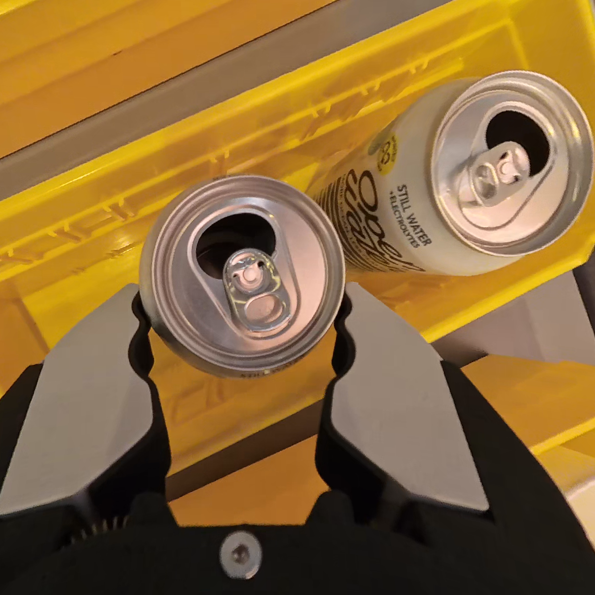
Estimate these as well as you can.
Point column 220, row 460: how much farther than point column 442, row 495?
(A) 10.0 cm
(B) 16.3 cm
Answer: (B) 16.3 cm
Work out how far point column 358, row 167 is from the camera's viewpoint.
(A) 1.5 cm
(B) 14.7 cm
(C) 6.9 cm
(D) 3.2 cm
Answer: (B) 14.7 cm
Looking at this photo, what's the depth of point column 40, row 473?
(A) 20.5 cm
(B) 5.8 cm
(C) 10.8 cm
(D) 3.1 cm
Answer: (B) 5.8 cm
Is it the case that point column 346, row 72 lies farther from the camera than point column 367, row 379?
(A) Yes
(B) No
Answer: (A) Yes
